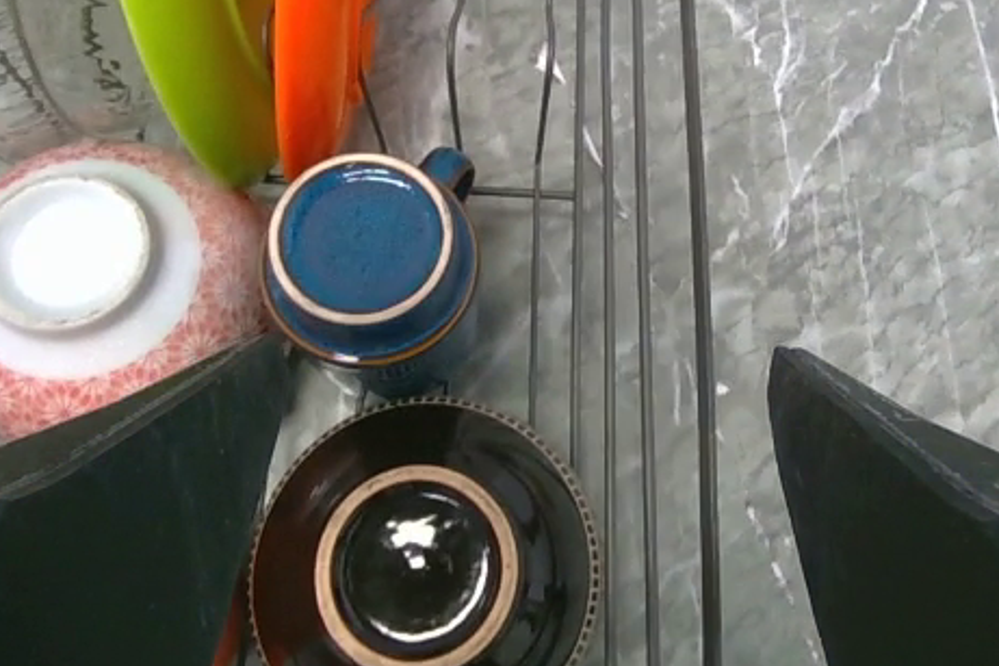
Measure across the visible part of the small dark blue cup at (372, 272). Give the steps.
Real size ~ 5.9 cm
Edge pixels: (263, 272), (477, 272)
Size in pixels = 477 - 263 = 214 px
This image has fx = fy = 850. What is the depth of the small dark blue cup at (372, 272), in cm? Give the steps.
Depth = focal length * real size / size in pixels = 850 * 5.9 / 214 = 23.4 cm
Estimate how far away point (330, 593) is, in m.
0.216
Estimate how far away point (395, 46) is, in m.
0.372
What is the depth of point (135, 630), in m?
0.099
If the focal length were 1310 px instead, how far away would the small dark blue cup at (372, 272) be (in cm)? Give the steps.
Depth = focal length * real size / size in pixels = 1310 * 5.9 / 214 = 36.1 cm
